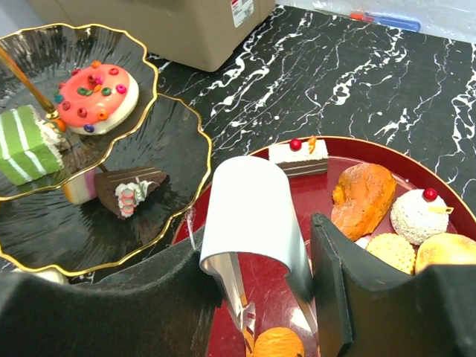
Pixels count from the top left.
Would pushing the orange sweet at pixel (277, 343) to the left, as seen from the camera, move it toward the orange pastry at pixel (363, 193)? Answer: no
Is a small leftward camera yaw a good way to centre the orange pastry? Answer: no
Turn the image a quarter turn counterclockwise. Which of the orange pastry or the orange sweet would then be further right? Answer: the orange sweet
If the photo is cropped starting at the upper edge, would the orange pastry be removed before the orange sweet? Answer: yes
